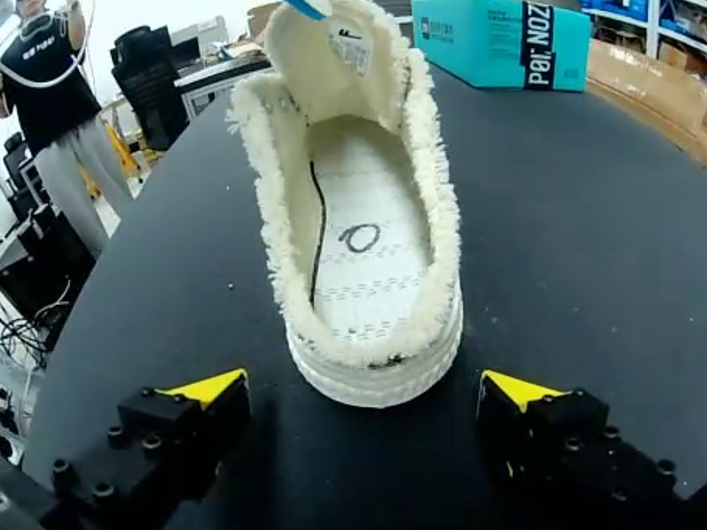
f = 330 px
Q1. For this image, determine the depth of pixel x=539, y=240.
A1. About 184 millimeters

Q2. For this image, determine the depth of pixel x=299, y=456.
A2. About 118 millimeters

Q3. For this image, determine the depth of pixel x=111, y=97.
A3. About 2363 millimeters

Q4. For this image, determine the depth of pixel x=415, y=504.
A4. About 99 millimeters

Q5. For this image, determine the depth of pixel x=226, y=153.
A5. About 329 millimeters

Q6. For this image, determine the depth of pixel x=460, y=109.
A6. About 348 millimeters

